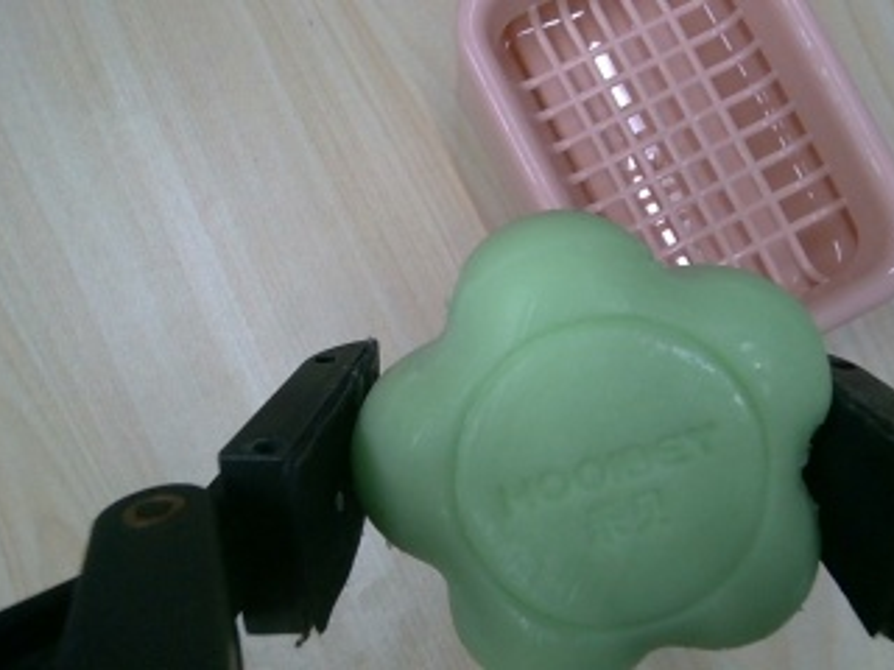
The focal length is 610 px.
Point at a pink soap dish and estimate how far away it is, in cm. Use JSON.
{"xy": [671, 118], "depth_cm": 17.0}
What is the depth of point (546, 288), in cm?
7.0
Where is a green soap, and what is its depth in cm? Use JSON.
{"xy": [582, 439], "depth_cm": 6.9}
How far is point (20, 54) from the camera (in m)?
0.184
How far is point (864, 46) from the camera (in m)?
0.185
